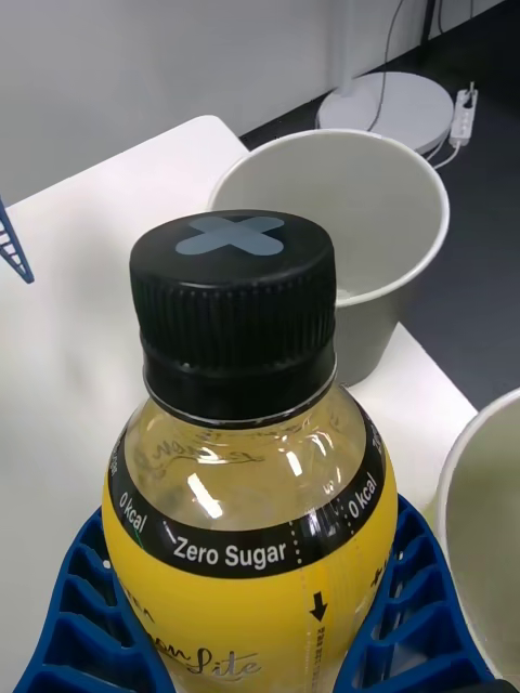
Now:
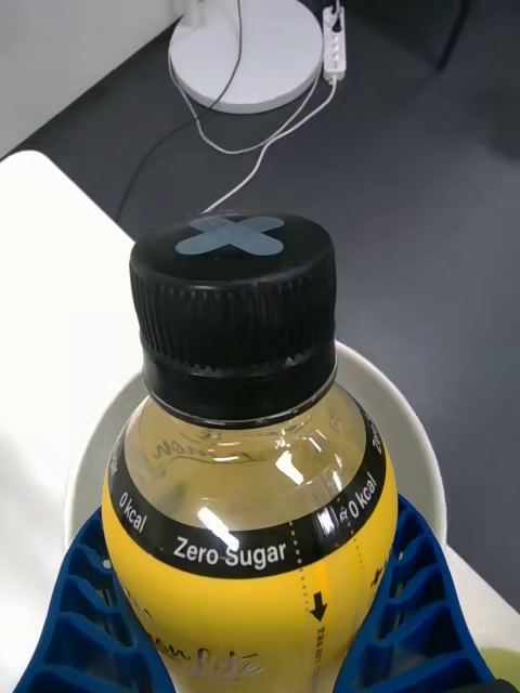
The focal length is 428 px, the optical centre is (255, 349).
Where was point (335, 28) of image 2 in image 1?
[466, 105]
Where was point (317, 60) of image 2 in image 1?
[445, 127]
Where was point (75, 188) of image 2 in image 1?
[235, 137]
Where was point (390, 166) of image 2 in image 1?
[498, 218]
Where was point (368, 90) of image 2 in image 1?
[489, 156]
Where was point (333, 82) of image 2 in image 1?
[456, 146]
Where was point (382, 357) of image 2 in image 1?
[459, 379]
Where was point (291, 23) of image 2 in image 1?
[428, 98]
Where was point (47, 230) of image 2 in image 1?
[209, 158]
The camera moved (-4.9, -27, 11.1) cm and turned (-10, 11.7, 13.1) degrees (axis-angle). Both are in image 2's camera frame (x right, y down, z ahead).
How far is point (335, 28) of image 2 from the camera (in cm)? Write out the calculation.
Same point in image 1: (466, 105)
Lens distortion: too large to triangulate
Depth by eye: about 155.6 cm
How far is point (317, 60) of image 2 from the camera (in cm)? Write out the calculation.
Same point in image 1: (445, 127)
Lens distortion: too large to triangulate
Depth by eye: about 149.4 cm
